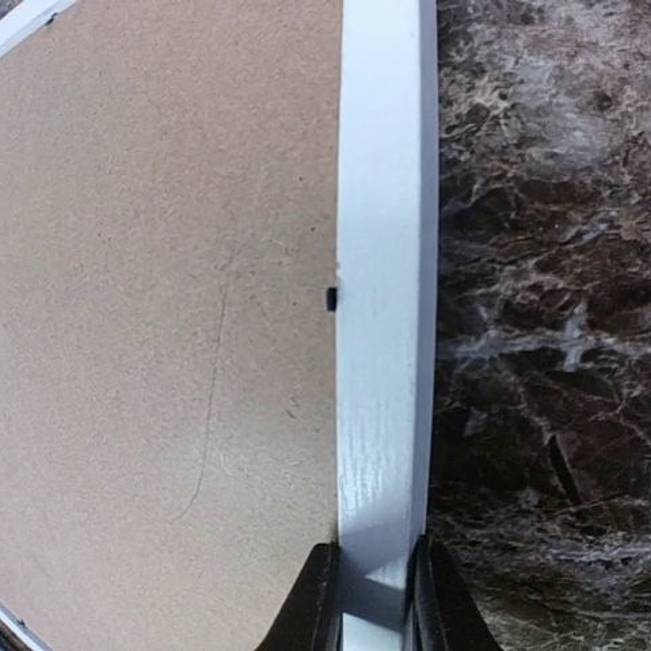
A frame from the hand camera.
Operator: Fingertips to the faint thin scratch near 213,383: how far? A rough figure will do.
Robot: 6 cm.
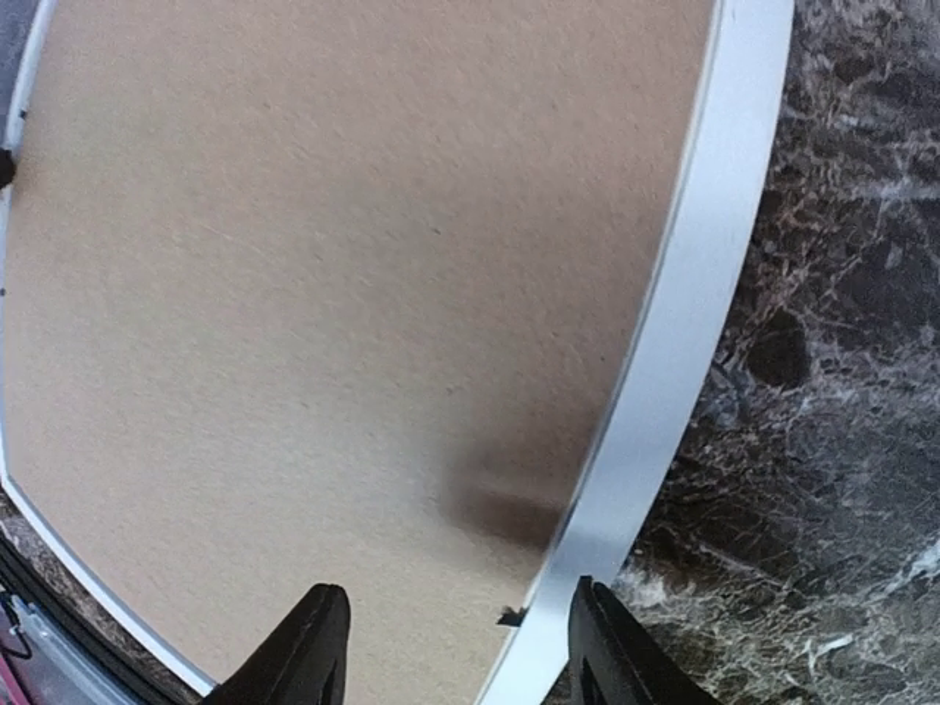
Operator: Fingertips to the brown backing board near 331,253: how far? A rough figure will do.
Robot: 9 cm.
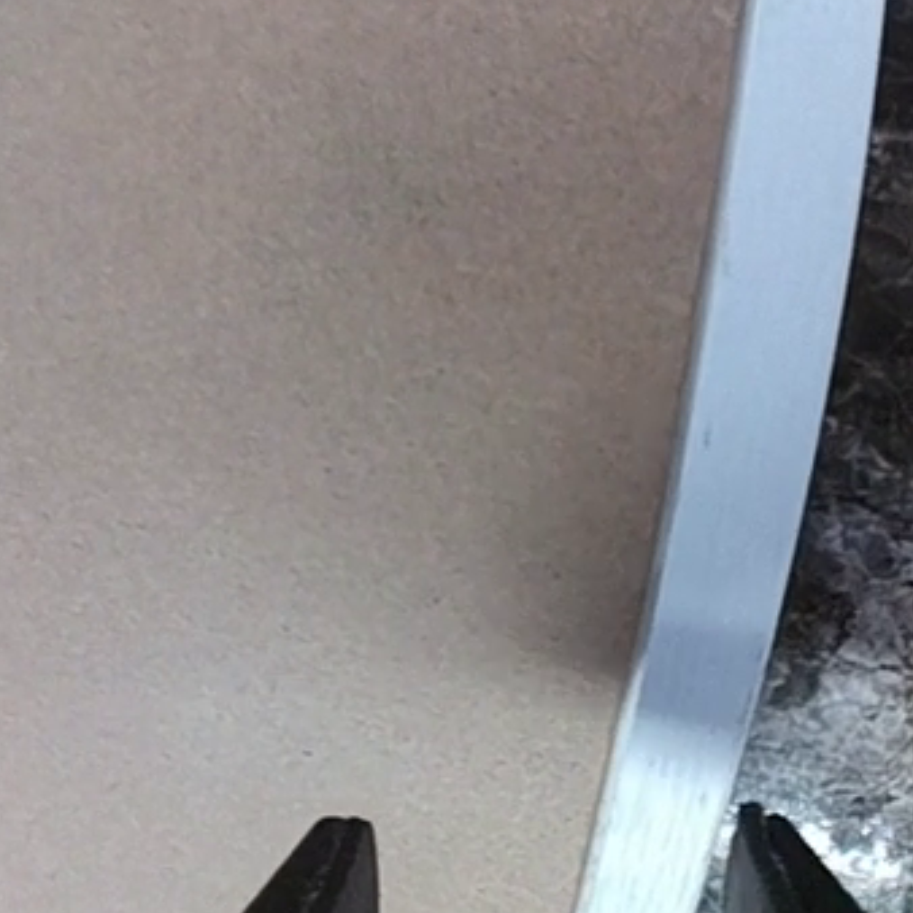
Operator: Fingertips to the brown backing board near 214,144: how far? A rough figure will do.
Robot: 11 cm.
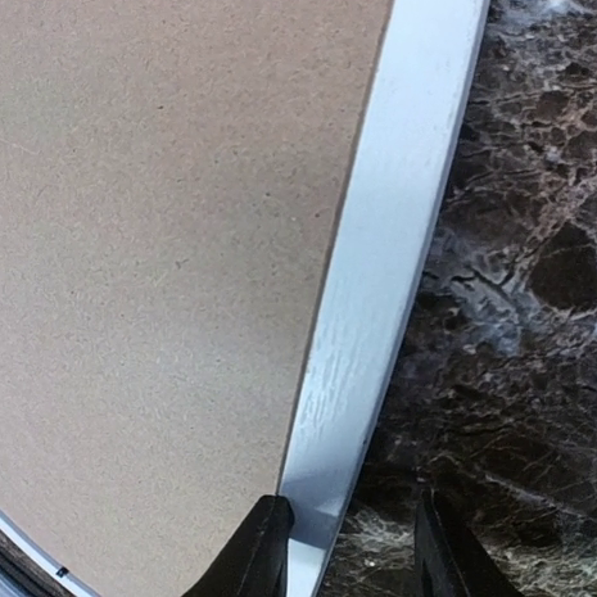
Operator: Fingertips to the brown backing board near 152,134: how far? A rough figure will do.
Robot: 11 cm.
